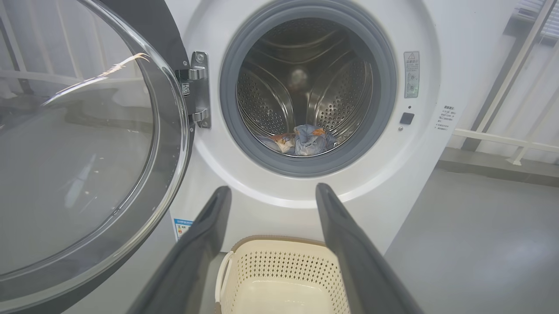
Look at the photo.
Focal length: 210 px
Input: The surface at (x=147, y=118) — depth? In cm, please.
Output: 25.9 centimeters
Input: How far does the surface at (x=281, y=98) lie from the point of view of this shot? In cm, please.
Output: 67.4 centimeters
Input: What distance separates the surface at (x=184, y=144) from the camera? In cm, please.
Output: 25.4 centimeters
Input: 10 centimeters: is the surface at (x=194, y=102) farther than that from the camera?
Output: Yes
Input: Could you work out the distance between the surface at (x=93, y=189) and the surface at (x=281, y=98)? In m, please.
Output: 0.538 meters
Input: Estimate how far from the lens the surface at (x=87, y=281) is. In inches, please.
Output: 6.6 inches
